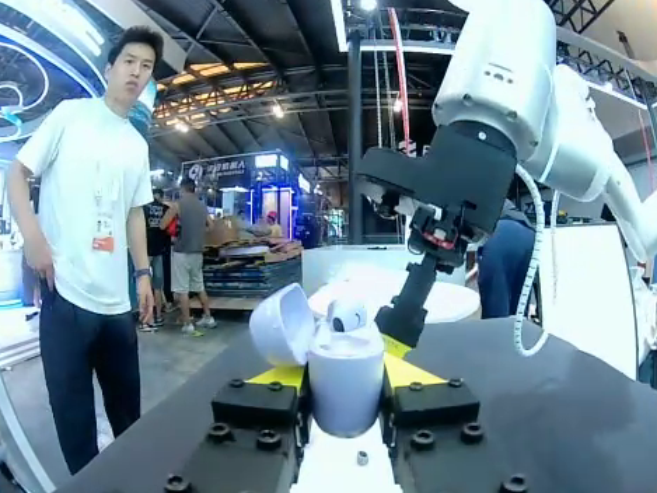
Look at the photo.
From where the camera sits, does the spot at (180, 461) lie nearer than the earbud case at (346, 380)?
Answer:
no
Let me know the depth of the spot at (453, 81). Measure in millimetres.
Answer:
186 millimetres
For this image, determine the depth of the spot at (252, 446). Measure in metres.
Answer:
0.061 metres
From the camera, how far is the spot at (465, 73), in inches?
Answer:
6.9 inches
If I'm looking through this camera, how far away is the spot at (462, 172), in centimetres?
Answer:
17.5 centimetres
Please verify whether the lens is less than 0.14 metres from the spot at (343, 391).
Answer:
yes
